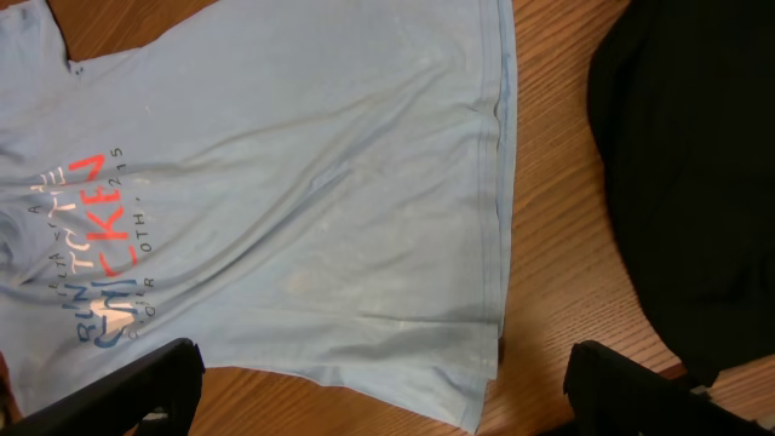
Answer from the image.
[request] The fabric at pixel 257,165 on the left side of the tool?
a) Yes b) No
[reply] a) Yes
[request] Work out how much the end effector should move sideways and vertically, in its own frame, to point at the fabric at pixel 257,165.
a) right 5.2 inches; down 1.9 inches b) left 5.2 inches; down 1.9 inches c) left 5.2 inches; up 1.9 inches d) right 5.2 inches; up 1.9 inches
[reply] b) left 5.2 inches; down 1.9 inches
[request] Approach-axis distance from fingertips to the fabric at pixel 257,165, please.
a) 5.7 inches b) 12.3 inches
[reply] b) 12.3 inches
